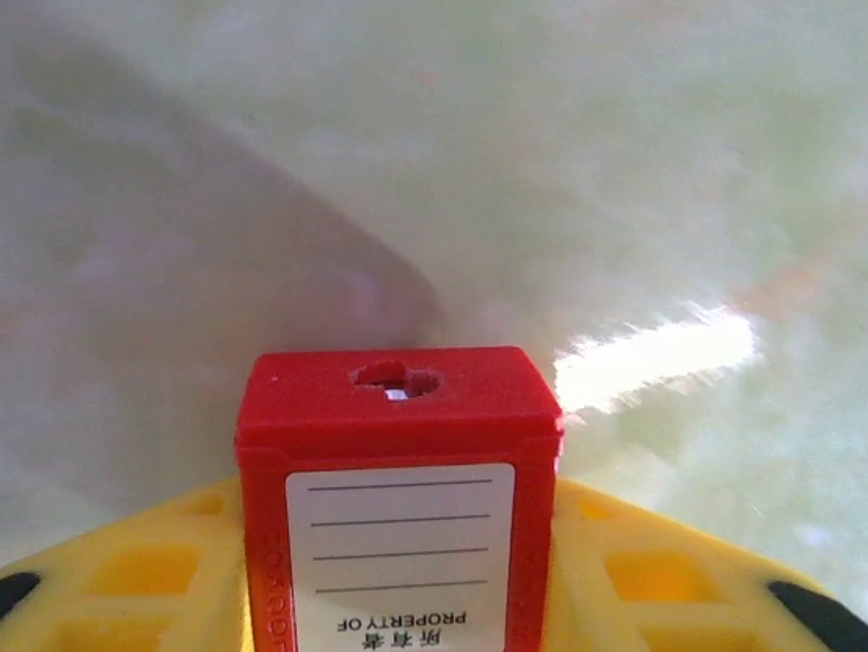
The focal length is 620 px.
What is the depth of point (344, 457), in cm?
7.1
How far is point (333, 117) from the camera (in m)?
0.080
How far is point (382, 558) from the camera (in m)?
0.076
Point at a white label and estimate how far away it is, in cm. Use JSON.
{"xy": [399, 550], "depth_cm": 7.5}
